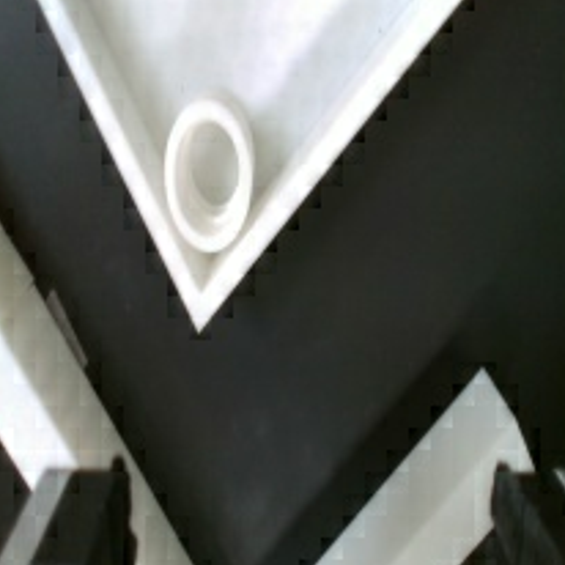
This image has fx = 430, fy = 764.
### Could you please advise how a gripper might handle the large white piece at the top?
Grip it gently by one of its raised edges and keep it level while moving it.

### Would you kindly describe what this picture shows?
A white piece with raised edges and a small ring in its corner rests on a dark surface, with other white pieces and dark gripper fingers near the bottom of the view.

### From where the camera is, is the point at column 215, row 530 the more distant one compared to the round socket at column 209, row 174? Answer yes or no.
Yes

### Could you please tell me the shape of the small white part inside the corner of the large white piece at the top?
A round, hollow ring

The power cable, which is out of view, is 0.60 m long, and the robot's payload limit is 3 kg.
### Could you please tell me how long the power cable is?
0.60 m

